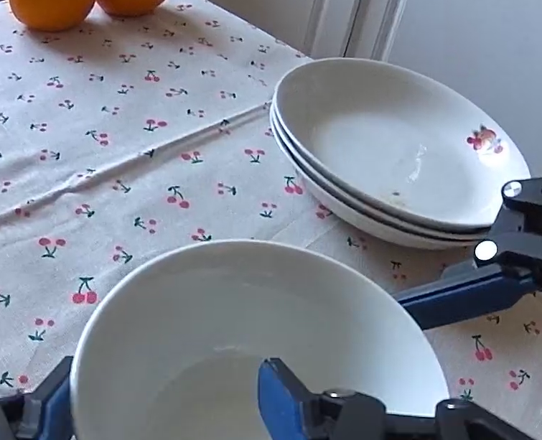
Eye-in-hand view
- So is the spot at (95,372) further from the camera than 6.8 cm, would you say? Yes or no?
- Yes.
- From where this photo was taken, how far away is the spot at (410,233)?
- 28.3 cm.
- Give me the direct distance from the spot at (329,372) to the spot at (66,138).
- 23.9 cm.
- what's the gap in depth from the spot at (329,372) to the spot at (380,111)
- 23.2 cm.
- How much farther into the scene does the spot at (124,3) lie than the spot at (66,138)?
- 13.0 cm.
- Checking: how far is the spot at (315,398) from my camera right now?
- 11.5 cm.
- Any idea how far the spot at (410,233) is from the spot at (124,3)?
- 34.1 cm.
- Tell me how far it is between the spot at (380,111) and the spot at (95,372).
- 33.1 cm.
